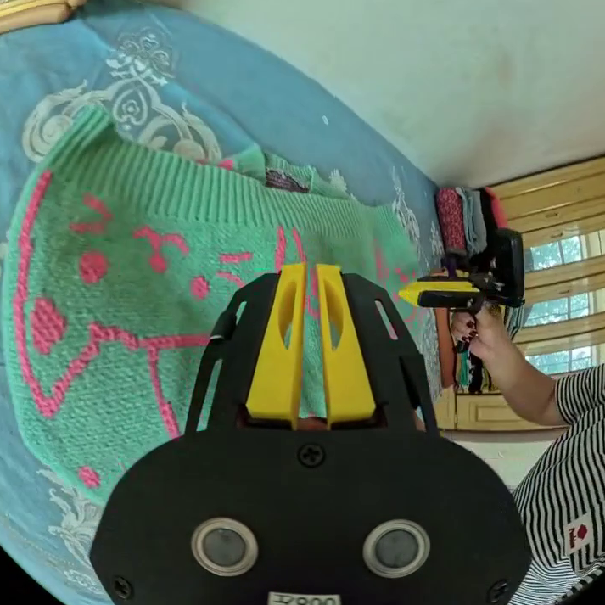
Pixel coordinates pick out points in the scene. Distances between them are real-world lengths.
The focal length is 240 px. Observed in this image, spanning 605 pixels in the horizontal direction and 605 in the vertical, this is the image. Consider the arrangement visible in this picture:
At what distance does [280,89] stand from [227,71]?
0.127 metres

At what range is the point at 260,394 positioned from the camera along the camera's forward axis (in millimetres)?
70

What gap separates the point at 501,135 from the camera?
0.692 m

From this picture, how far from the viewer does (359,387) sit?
2.79 inches

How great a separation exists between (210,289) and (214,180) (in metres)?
0.124

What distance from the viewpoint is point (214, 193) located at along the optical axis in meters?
0.232

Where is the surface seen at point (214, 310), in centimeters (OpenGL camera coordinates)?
(-8.5, -0.9, -22.1)

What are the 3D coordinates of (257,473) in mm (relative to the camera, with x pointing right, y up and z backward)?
(-11, -41, -48)

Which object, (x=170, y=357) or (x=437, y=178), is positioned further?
(x=437, y=178)

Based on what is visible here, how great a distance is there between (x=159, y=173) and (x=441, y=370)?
3.488 feet

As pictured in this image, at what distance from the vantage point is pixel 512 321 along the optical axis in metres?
0.946

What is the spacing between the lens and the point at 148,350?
16.6 centimetres

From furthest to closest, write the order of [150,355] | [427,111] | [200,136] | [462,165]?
[462,165] → [427,111] → [200,136] → [150,355]

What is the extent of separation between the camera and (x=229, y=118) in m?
0.276

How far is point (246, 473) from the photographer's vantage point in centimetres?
4.8

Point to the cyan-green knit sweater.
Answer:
(155, 260)

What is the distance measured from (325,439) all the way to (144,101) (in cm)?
37.0

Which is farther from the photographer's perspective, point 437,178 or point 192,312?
point 437,178
